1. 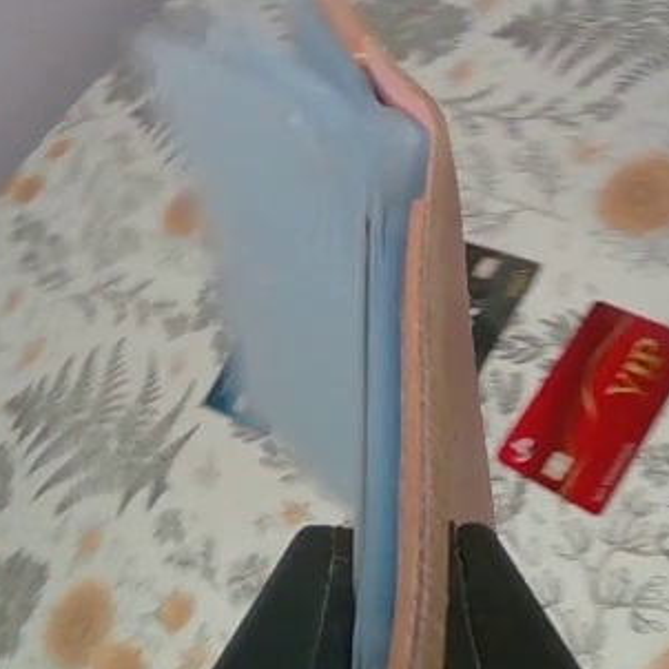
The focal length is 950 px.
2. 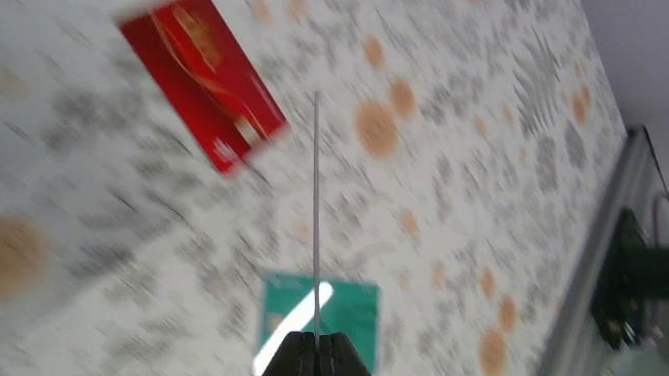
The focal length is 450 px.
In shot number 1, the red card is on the right.
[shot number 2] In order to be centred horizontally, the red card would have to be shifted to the right.
